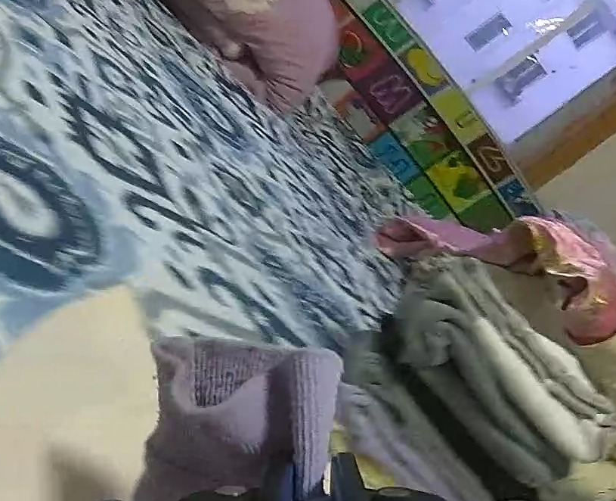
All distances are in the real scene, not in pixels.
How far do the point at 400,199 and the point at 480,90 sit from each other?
17.63 inches

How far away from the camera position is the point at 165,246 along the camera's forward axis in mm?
458

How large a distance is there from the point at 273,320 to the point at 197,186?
0.594 feet

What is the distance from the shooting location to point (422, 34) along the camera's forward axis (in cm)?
165.2

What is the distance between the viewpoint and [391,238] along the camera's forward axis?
1277mm

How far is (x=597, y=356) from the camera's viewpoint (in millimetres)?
781

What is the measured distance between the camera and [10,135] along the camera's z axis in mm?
380

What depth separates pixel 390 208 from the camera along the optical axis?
1614 mm

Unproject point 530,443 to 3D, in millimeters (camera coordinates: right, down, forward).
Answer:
(208, 173, 471)

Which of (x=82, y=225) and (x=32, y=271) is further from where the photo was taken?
(x=82, y=225)

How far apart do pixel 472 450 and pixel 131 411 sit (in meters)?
0.330

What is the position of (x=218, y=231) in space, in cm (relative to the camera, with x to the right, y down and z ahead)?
(-9.1, -2.0, 57.2)

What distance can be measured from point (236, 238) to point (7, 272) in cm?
33.8

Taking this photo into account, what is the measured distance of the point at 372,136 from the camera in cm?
173.6

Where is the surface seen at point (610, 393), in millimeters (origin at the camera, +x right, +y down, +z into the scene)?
(500, 219, 811)

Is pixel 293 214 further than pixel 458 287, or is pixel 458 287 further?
pixel 293 214

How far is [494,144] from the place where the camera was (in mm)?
1656

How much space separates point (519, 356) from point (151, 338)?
31.5 cm

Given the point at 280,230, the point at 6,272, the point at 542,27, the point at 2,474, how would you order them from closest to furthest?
the point at 2,474
the point at 6,272
the point at 280,230
the point at 542,27

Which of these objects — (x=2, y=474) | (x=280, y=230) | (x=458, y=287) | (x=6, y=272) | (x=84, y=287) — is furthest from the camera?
(x=280, y=230)

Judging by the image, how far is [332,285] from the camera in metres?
0.788

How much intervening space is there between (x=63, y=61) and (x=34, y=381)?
0.414 meters

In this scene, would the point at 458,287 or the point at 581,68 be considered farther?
the point at 581,68
